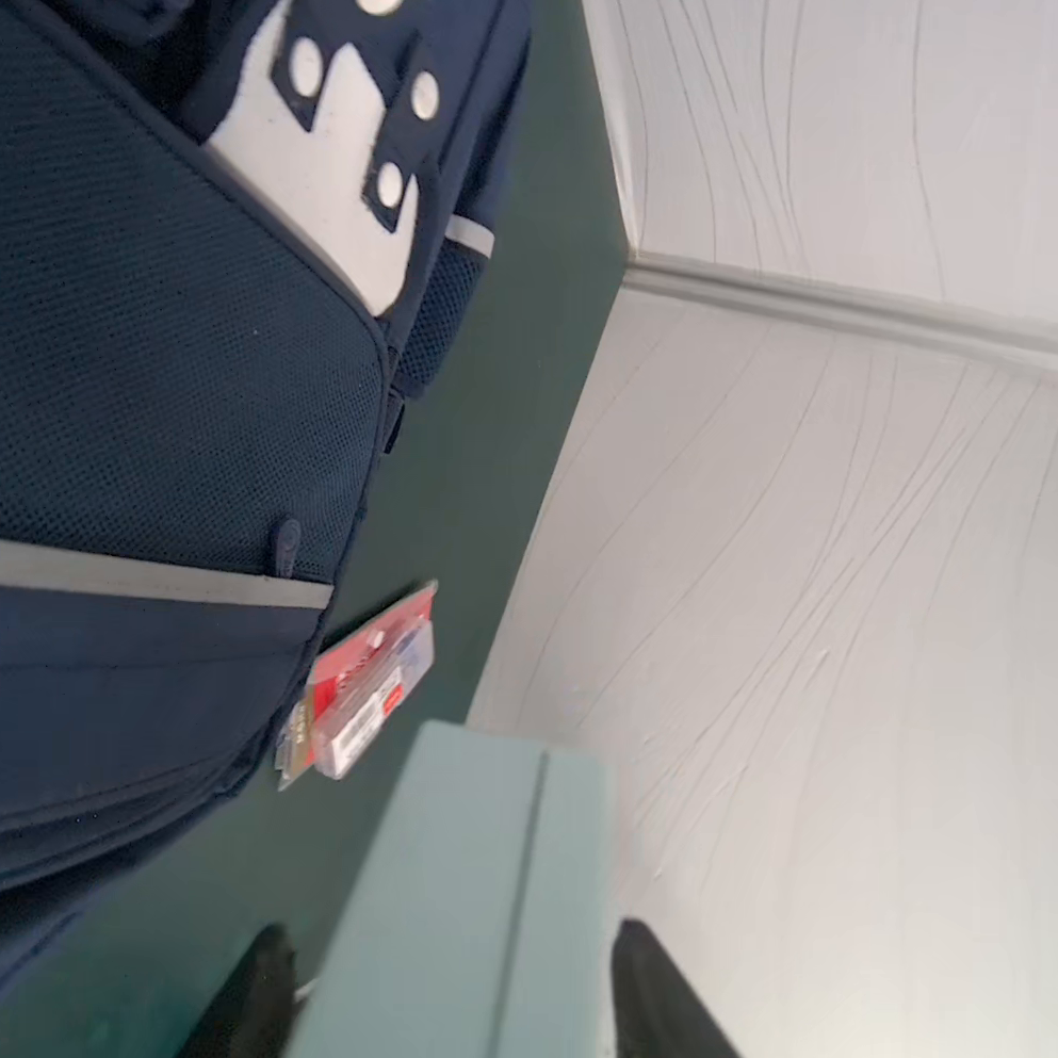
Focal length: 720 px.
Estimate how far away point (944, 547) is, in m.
0.67
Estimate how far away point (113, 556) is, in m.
0.18
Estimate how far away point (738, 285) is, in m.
0.75
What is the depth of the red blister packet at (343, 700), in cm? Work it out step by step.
Actual size ≈ 18.5 cm
Opposite edges: (279, 781), (436, 583)
Size in the image = sqrt((436 - 279)^2 + (781 - 583)^2) = 253 px
Depth = focal length * actual size / size in the image = 720 * 18.5 / 253 = 52.6 cm
